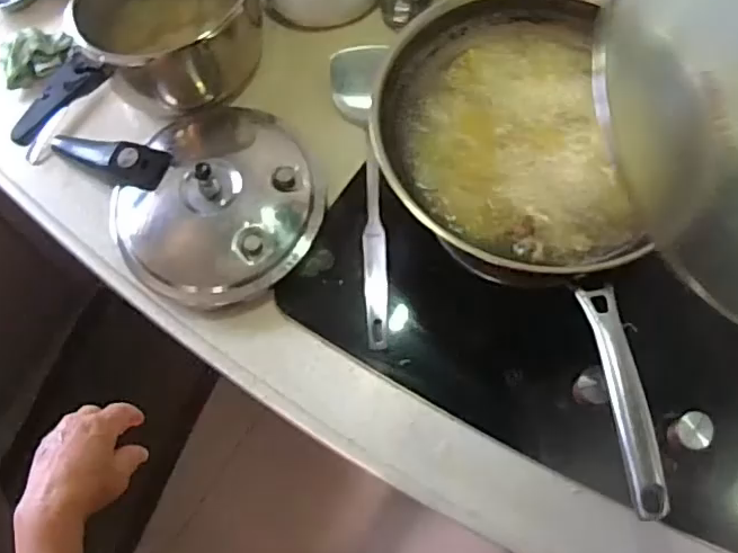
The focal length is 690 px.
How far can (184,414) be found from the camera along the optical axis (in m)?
1.372

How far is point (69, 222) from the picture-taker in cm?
76.1

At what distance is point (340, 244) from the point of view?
0.720m

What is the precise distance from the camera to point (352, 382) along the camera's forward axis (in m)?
0.674

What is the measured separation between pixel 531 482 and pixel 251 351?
11.76 inches

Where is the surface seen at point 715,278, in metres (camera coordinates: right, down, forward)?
(0.259, 0.009, 0.476)

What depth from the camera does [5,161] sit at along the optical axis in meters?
0.806

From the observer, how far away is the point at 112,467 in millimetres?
473

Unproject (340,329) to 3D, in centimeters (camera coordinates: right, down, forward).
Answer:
(-2.9, 5.4, 69.2)

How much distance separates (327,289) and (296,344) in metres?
0.065

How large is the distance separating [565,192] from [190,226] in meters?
0.455

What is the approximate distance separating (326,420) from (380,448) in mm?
58

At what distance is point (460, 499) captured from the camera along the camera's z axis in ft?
2.002

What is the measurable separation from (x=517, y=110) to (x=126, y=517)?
111.8 centimetres

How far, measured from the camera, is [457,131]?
658 millimetres

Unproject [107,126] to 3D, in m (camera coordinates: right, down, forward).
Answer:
(-0.332, -0.176, 0.809)

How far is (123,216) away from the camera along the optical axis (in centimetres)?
74.0
